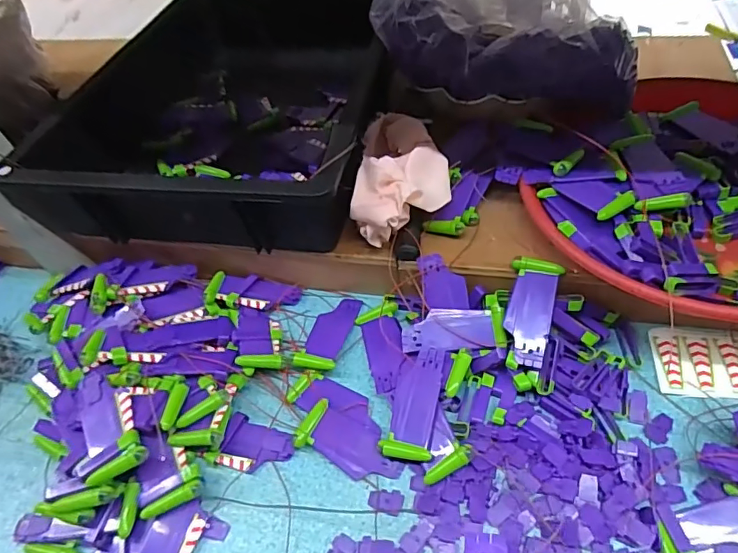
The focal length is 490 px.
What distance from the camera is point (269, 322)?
489 mm

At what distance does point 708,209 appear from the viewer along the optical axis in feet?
1.35

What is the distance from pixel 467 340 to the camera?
0.41 metres

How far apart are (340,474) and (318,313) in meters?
0.16

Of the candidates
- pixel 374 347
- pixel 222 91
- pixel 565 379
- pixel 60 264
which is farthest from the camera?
pixel 222 91

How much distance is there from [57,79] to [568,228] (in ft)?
2.41

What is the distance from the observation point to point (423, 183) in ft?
1.40

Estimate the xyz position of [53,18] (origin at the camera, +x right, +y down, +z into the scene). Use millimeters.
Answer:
(-649, -535, 1089)

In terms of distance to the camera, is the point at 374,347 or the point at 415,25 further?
the point at 415,25

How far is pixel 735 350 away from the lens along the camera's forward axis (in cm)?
39.2

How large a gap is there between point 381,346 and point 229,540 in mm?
190

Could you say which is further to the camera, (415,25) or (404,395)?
(415,25)

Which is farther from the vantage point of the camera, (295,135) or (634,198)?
(295,135)

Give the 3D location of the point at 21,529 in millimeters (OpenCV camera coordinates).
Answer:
(-260, 191, 399)

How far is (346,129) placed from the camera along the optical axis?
43.2 centimetres

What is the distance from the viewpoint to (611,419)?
1.227ft

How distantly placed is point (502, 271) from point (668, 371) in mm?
161

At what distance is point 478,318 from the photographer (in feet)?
1.38

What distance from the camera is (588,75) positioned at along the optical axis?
0.44 metres

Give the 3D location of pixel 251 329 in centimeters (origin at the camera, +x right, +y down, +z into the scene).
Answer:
(-10.9, 5.0, 47.8)

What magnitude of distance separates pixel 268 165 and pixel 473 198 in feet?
0.75

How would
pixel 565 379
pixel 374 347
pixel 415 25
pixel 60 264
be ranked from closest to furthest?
pixel 565 379, pixel 374 347, pixel 415 25, pixel 60 264

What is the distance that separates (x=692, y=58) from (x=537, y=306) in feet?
1.49
